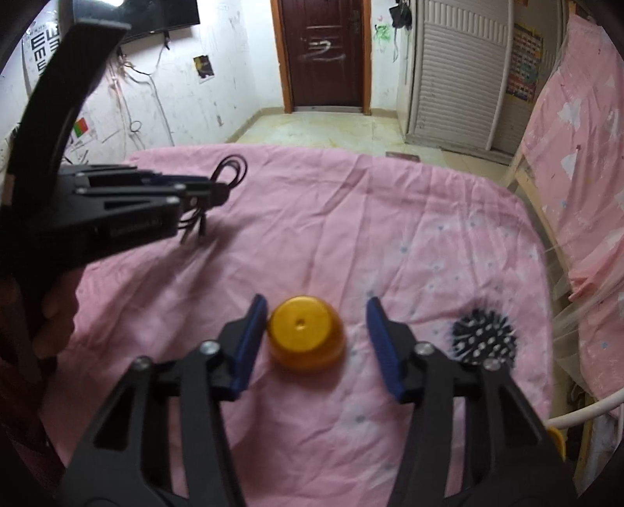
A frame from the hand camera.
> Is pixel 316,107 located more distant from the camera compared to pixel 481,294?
yep
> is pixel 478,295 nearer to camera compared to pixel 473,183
yep
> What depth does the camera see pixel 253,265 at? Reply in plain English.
About 15.4 cm.
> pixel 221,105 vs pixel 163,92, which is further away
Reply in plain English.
I think pixel 221,105.
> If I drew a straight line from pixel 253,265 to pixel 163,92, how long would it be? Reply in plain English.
Roughly 152.2 cm in a straight line.
